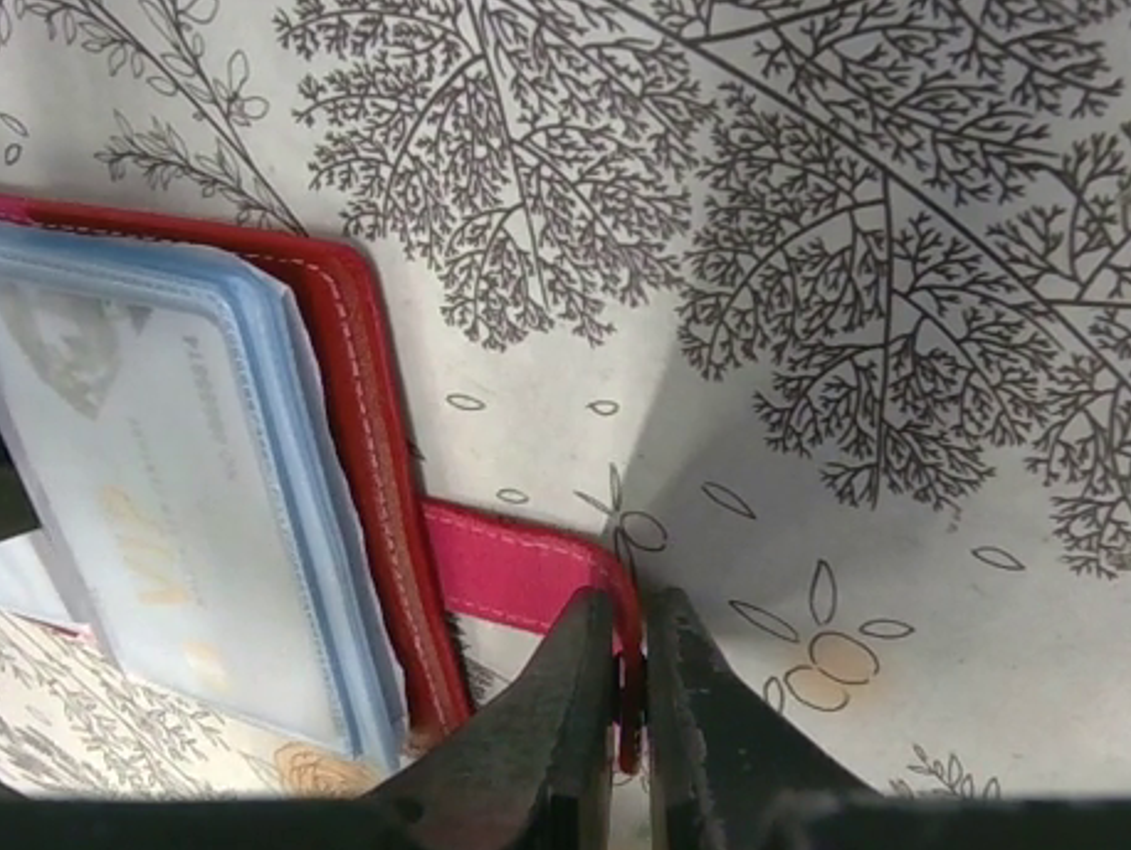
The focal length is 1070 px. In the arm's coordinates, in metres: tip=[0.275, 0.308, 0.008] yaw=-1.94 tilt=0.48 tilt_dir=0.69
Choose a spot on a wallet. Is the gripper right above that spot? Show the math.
Wallet: pixel (463, 562)
Spot straight below the gripper: (641, 592)
Offset right in the picture ≈ -0.028 m
Offset up in the picture ≈ -0.002 m
Picture right, in the arm's axes = (cos(yaw), sin(yaw)) = (cos(-1.94), sin(-1.94)) = (-0.361, -0.933)
Picture up, in the arm's axes = (-sin(yaw), cos(yaw)) = (0.933, -0.361)
Move = offset right × picture right + offset up × picture up = -0.028 × (-0.361, -0.933) + (-0.002) × (0.933, -0.361) = (0.008, 0.027) m
New position = tip + move = (0.275, 0.308) + (0.008, 0.027) = (0.283, 0.335) m
Distance to move = √(0.008² + 0.027²) = 0.028 m
Lined up (within 0.02 m)? 0.028 ≥ 0.02, so no
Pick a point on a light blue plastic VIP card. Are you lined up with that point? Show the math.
Light blue plastic VIP card: pixel (129, 339)
Spot straight below the gripper: (641, 592)
Offset right in the picture ≈ -0.069 m
Offset up in the picture ≈ 0.032 m
Picture right, in the arm's axes = (cos(yaw), sin(yaw)) = (cos(-1.94), sin(-1.94)) = (-0.361, -0.933)
Picture up, in the arm's axes = (-sin(yaw), cos(yaw)) = (0.933, -0.361)
Move = offset right × picture right + offset up × picture up = -0.069 × (-0.361, -0.933) + 0.032 × (0.933, -0.361) = (0.055, 0.053) m
New position = tip + move = (0.275, 0.308) + (0.055, 0.053) = (0.330, 0.361) m
Distance to move = √(0.055² + 0.053²) = 0.076 m
Lined up (within 0.02 m)? 0.076 ≥ 0.02, so no
